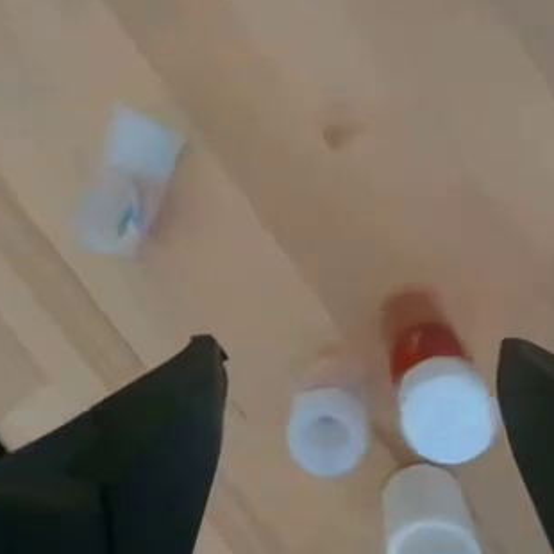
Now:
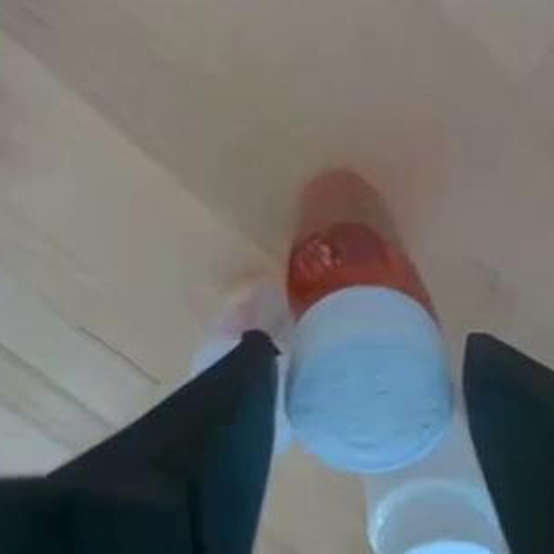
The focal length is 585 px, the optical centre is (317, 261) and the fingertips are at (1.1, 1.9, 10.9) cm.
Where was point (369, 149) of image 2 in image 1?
[436, 282]
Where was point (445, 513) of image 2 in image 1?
[440, 539]
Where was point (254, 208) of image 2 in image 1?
[349, 306]
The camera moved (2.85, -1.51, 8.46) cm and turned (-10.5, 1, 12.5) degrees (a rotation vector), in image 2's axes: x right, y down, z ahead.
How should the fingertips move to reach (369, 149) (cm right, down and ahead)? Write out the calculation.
Match in image 1: (436, 282)
Lens distortion: small
Corrected for the turn = (436, 282) rotated by (10.5, -1, -12.5) degrees = (417, 149)
Parallax in x = 417 - 369 = 48 px
Pixels from centre = 417 - 317 = 100 px
Depth = (focal length * move right - pixels from centre * move ahead) / parallax = (585 * 2.85 - 100 * 8.46) / 48 = (1667.25 - 846) / 48 = 821.25 / 48 = 17.1 cm
Right of the camera = (x - centre x) * depth / focal length = (369 - 317) * 17.1 / 585 = 1.5 cm
Down from the camera = (y - centre y) * depth / focal length = (149 - 261) * 17.1 / 585 = -3.3 cm
Offset = (right, down, depth) - fingertips = (1.5, -3.3, 17.1) - (1.1, 1.9, 10.9) = (0.4, -5.2, 6.2) cm
If I closed now, would that point be between the fingertips? no
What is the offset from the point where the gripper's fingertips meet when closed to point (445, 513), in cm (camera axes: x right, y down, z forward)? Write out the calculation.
Match in image 1: (440, 539)
Lens distortion: small
Corrected for the turn = (440, 539) rotated by (10.5, -1, -12.5) degrees = (465, 388)
Parallax in y = 388 - 513 = -125 px
Pixels from centre = 388 - 261 = 127 px
Depth = (focal length * move down - pixels from centre * move ahead) / parallax = (585 * (-1.51) - 127 * 8.46) / (-125) = (-883.35 - 1074.42) / (-125) = -1957.77 / (-125) = 15.7 cm
Right of the camera = (x - centre x) * depth / focal length = (445 - 317) * 15.7 / 585 = 3.4 cm
Down from the camera = (y - centre y) * depth / focal length = (513 - 261) * 15.7 / 585 = 6.8 cm
Offset = (right, down, depth) - fingertips = (3.4, 6.8, 15.7) - (1.1, 1.9, 10.9) = (2.3, 4.9, 4.8) cm
If I closed now, would that point be between the fingertips? no
